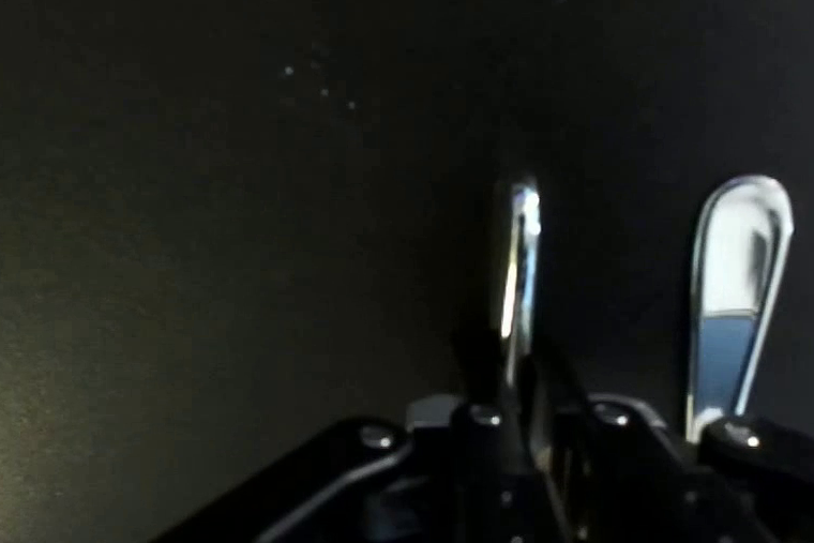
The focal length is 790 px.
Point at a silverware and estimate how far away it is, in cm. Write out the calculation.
Pixel: (745, 227)
Endpoints: (691, 299), (769, 319)
Apparent size = √((769 − 691)² + (319 − 299)²) = 81 px
Actual size ≈ 1.7 cm
Depth = focal length × actual size / apparent size = 790 × 1.7 / 81 = 16.6 cm
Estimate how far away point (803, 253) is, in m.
0.161
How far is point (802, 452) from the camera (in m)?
0.117
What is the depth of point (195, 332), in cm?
18.9
